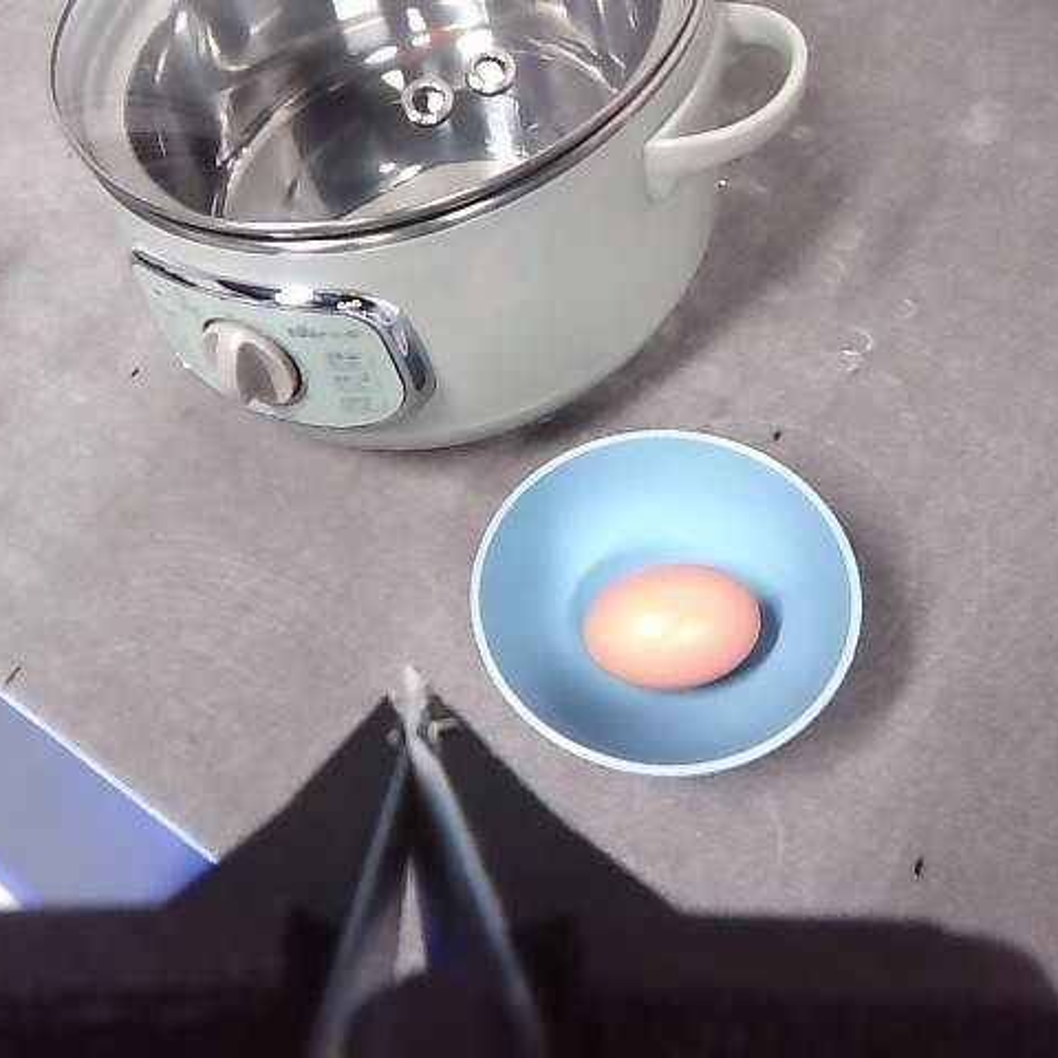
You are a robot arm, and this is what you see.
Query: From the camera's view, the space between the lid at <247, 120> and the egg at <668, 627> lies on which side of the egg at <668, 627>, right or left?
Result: Left
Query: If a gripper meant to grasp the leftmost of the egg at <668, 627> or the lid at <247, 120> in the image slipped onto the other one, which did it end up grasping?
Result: The egg
